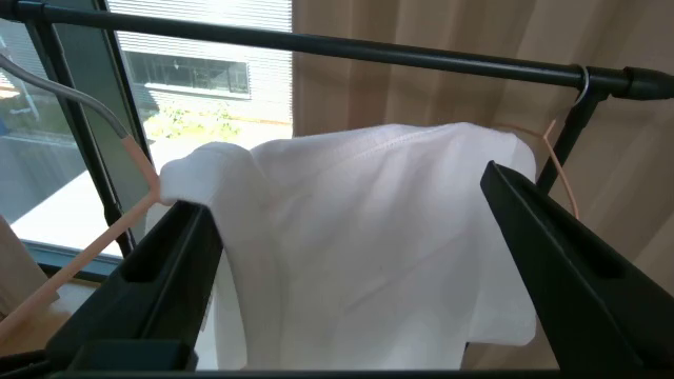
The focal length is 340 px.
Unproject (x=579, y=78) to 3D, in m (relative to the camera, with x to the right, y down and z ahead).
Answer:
(0.197, -0.089, 0.271)

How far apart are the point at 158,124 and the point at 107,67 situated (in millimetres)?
130

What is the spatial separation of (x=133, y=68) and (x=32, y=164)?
433mm

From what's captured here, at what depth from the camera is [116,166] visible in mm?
687

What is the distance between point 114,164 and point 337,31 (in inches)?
22.88

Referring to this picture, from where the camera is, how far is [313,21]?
32.3cm

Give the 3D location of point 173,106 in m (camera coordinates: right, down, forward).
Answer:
(-0.315, -0.157, 0.648)

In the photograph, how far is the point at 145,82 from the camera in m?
0.62

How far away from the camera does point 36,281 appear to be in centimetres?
83.2

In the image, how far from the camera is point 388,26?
0.32 meters

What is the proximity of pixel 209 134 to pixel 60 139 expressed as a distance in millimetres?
345

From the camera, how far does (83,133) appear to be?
1.532 feet

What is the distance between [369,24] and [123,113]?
21.51 inches

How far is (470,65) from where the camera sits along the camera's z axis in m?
0.28

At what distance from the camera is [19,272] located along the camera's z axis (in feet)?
2.58

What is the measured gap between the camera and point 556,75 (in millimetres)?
269

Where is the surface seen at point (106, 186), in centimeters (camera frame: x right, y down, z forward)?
(-35.3, -0.2, 51.4)
